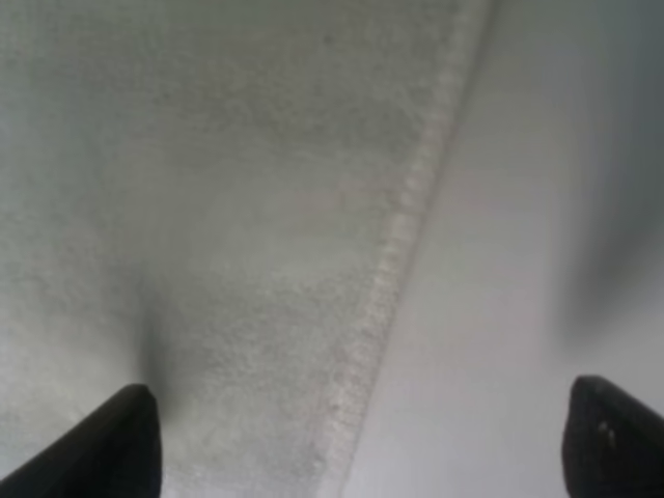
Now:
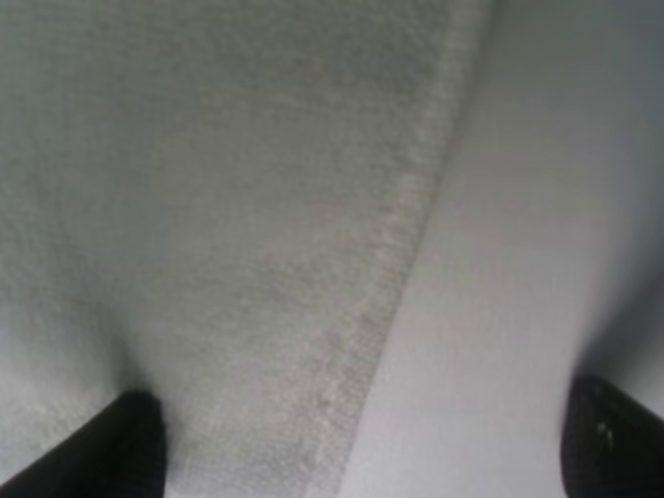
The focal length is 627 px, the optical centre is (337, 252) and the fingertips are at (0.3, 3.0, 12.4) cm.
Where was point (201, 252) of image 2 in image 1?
[228, 273]
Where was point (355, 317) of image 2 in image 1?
[357, 333]
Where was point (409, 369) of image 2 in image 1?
[404, 376]
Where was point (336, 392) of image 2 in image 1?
[344, 397]
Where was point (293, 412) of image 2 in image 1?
[304, 419]
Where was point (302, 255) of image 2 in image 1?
[311, 279]
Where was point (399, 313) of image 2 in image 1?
[396, 324]
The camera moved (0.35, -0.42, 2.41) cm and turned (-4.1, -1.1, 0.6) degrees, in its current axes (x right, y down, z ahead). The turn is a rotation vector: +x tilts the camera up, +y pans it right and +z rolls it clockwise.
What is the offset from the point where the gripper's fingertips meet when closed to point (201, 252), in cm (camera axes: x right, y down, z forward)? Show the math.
In image 1: (228, 273)
Lens distortion: small
Without the rotation = (228, 273) rotated by (4.1, 1.1, -0.6) degrees = (240, 229)
Shift in x = 240 − 201 = 39 px
Pixels from centre = 240 − 337 = -97 px
Depth = (focal length × move right − pixels from centre × move ahead) ÷ shift = (627 × 0.35 − (-97) × 2.41) ÷ 39 = (219.45 − (-233.77)) ÷ 39 = 453.22 ÷ 39 = 11.6 cm
Right of the camera = (x − centre x) × depth ÷ focal length = (201 − 337) × 11.6 ÷ 627 = -2.5 cm
Down from the camera = (y − centre y) × depth ÷ focal length = (252 − 252) × 11.6 ÷ 627 = 0.0 cm
Offset = (right, down, depth) − fingertips = (-2.5, 0.0, 11.6) − (0.3, 3.0, 12.4) = (-2.8, -3.0, -0.8) cm
Between the fingers? no
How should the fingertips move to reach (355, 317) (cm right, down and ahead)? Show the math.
In image 1: (357, 333)
Lens distortion: small
Without the rotation = (357, 333) rotated by (4.1, 1.1, -0.6) degrees = (369, 287)
Shift in y = 287 − 317 = -30 px
Pixels from centre = 287 − 252 = 35 px
Depth = (focal length × move down − pixels from centre × move ahead) ÷ shift = (627 × (-0.42) − 35 × 2.41) ÷ (-30) = (-263.34 − 84.35) ÷ (-30) = -347.69 ÷ (-30) = 11.6 cm
Right of the camera = (x − centre x) × depth ÷ focal length = (355 − 337) × 11.6 ÷ 627 = 0.3 cm
Down from the camera = (y − centre y) × depth ÷ focal length = (317 − 252) × 11.6 ÷ 627 = 1.2 cm
Offset = (right, down, depth) − fingertips = (0.3, 1.2, 11.6) − (0.3, 3.0, 12.4) = (0.0, -1.8, -0.8) cm
Between the fingers? no
